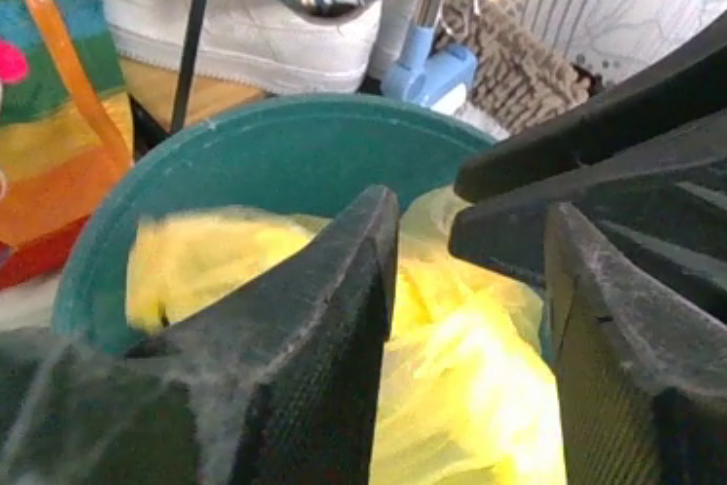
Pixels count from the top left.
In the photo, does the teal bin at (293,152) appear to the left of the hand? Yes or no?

Yes

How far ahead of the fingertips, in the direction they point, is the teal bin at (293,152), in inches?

5.8 in

